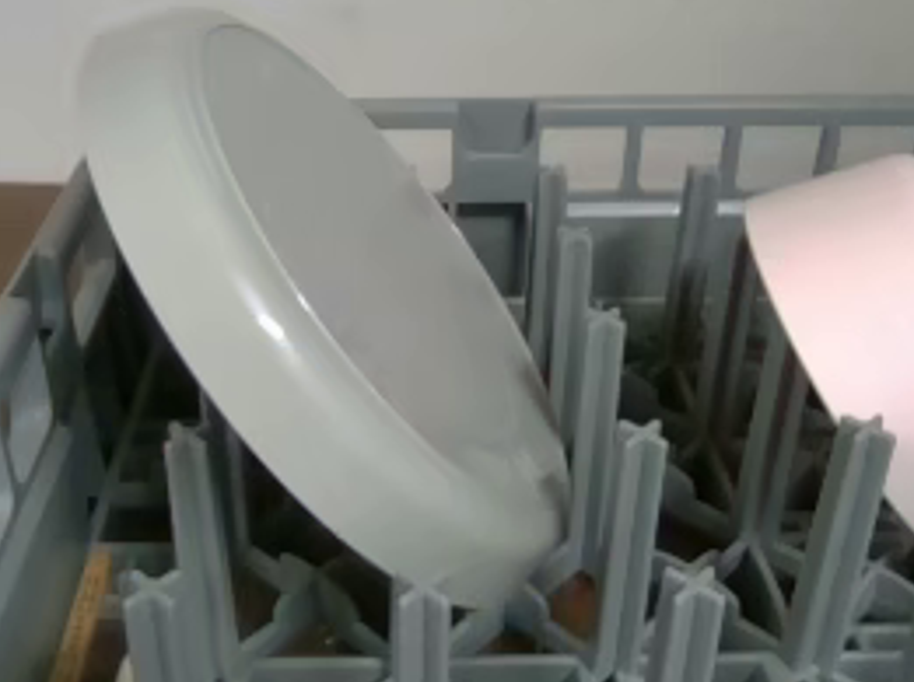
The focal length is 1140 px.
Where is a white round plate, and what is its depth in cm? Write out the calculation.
Pixel: (327, 299)
Opposite edges: (130, 26), (520, 577)
Span in the image = √((520 - 130)² + (577 - 26)²) = 675 px
Physical span ≈ 16.1 cm
Depth = focal length · physical span / span in the image = 1140 · 16.1 / 675 = 27.2 cm
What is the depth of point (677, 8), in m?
0.575
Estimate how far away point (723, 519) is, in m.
0.361
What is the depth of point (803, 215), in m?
0.321
